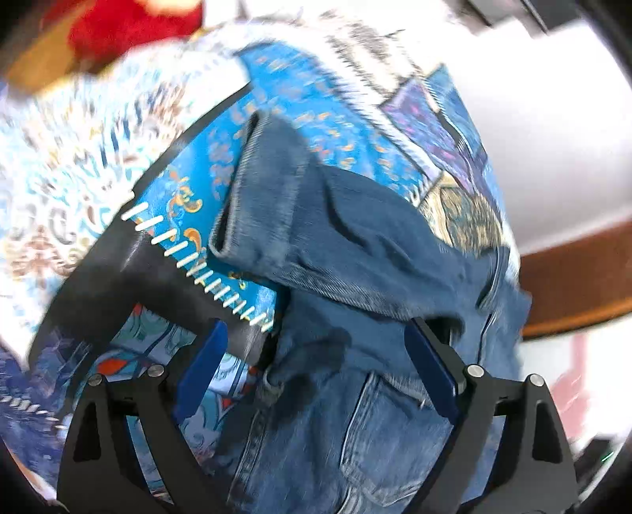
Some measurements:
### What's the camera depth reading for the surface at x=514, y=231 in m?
1.683

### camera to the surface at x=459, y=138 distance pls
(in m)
0.506

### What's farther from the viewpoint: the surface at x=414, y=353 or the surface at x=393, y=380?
surface at x=393, y=380

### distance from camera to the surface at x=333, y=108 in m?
0.248

